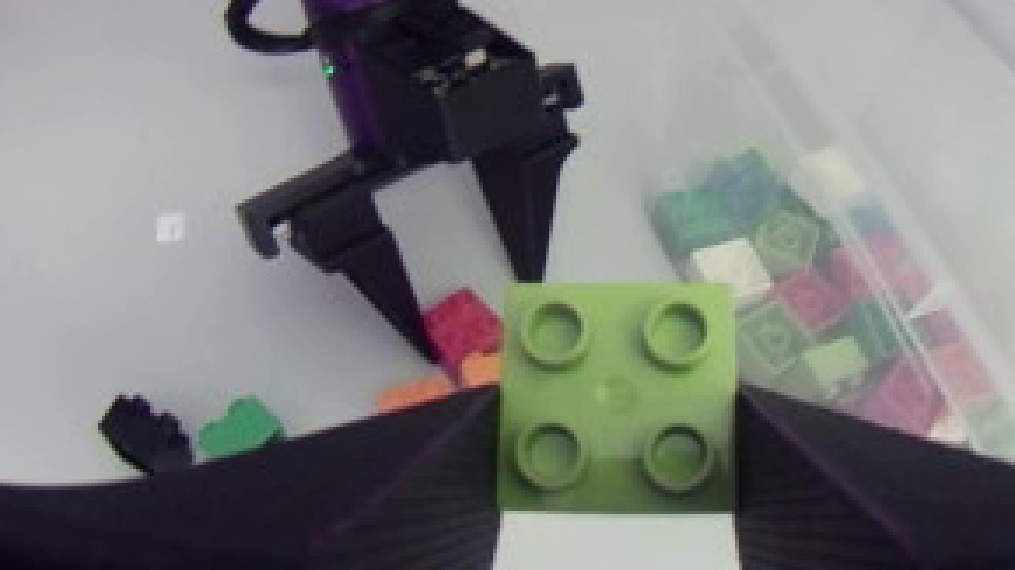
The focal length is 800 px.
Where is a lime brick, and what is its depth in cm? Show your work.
Pixel: (628, 400)
Opposite edges: (617, 285), (617, 512)
Size in pixels = 512 - 285 = 227 px
True size ≈ 2.9 cm
Depth = focal length · true size / size in pixels = 800 · 2.9 / 227 = 10.2 cm
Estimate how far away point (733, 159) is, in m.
0.327
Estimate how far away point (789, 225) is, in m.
0.289
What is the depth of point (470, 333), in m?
0.344
